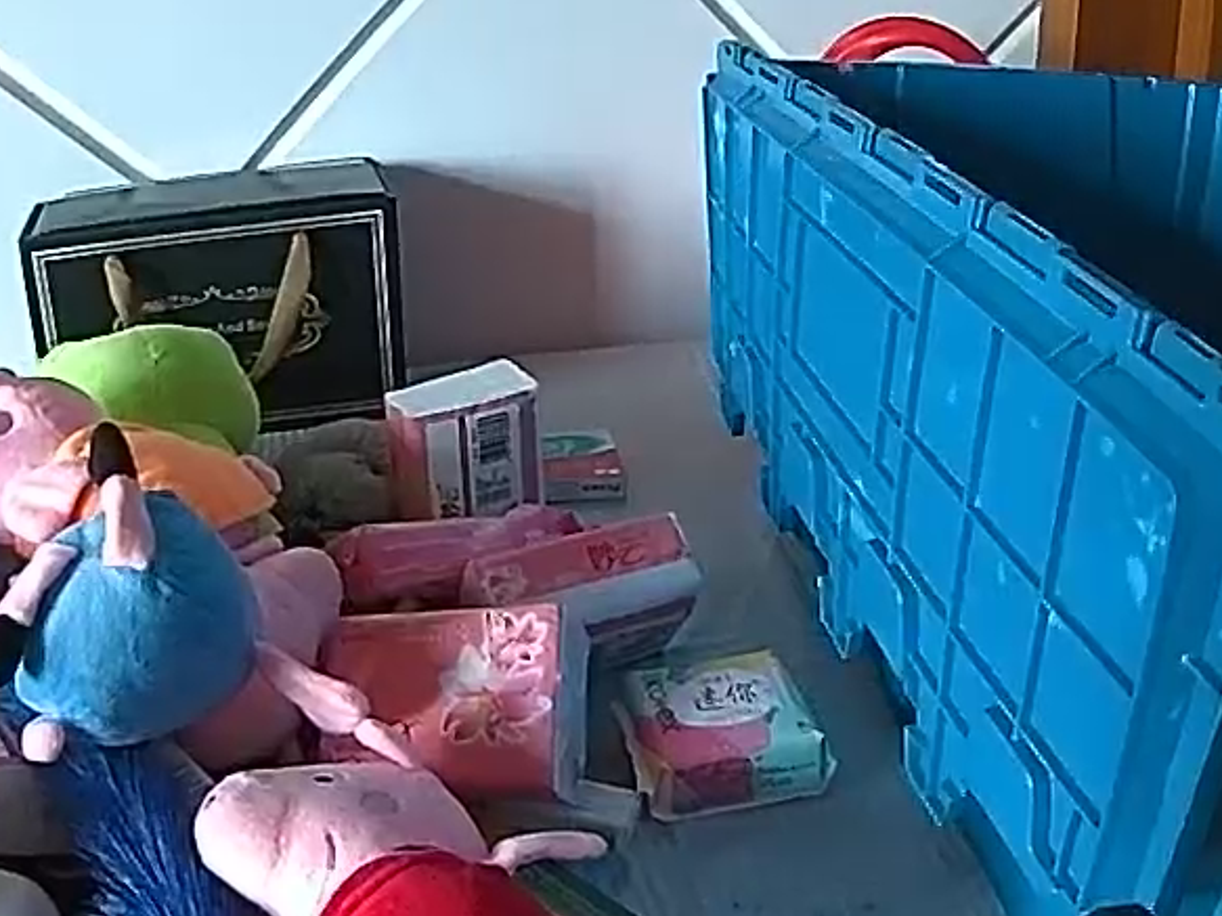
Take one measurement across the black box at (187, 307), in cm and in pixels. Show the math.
True span: about 27.7 cm
Opposite edges: (33, 325), (400, 283)
Span in the image = sqrt((400 - 33)^2 + (325 - 283)^2) = 369 px
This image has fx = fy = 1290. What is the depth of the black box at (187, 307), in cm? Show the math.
Distance = focal length * true span / span in the image = 1290 * 27.7 / 369 = 96.8 cm
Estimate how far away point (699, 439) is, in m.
0.958
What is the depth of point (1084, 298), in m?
0.366
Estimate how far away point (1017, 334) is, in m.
0.387
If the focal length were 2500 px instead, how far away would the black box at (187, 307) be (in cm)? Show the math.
Distance = focal length * true span / span in the image = 2500 * 27.7 / 369 = 187.7 cm
